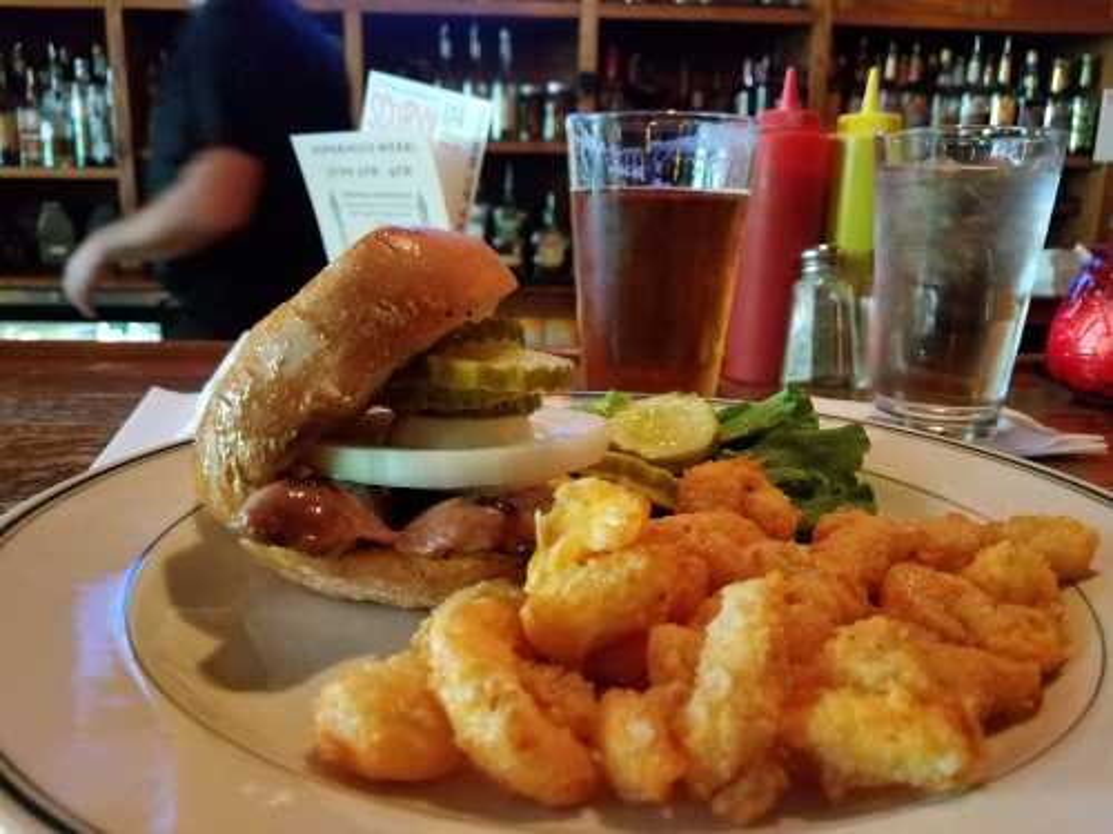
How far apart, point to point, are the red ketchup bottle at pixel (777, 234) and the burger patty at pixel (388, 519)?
~31.5 cm
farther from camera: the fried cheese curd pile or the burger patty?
I'd go with the burger patty.
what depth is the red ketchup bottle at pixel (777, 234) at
75.5 cm.
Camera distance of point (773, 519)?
52.4 cm, roughly.
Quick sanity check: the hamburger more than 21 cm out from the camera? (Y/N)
Y.
